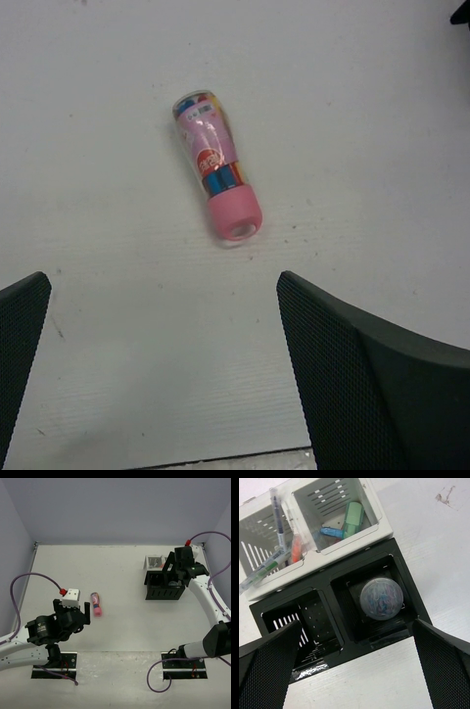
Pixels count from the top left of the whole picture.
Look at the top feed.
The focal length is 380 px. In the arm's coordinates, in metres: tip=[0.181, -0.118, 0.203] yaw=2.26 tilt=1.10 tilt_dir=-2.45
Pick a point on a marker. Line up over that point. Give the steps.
Marker: at (215, 164)
Spot straight below the gripper: (170, 323)
Offset right in the picture ≈ 0.040 m
Offset up in the picture ≈ 0.130 m
Picture right, in the arm's axes = (cos(yaw), sin(yaw)) = (cos(2.26), sin(2.26)) = (-0.636, 0.772)
Picture up, in the arm's axes = (-sin(yaw), cos(yaw)) = (-0.772, -0.636)
Move = offset right × picture right + offset up × picture up = 0.040 × (-0.636, 0.772) + 0.130 × (-0.772, -0.636) = (-0.126, -0.052) m
New position = tip + move = (0.181, -0.118) + (-0.126, -0.052) = (0.055, -0.170) m
Distance to move = √((-0.126)² + (-0.052)²) = 0.136 m
Lined up before moving (within 0.02 m)? 0.136 ≥ 0.02, so no
